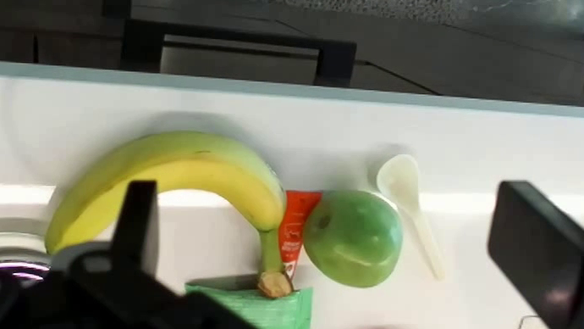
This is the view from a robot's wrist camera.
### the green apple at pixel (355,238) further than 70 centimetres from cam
No.

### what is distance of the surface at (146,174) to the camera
40.2 centimetres.

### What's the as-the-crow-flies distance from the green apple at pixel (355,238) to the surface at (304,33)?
23.4 centimetres.

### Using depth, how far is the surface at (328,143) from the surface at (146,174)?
15.1 centimetres.

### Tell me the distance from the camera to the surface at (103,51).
53.1 centimetres.

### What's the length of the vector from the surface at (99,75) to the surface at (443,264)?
34.8 centimetres.

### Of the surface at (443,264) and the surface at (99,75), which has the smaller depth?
The surface at (99,75).

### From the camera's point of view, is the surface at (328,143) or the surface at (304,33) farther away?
The surface at (304,33).

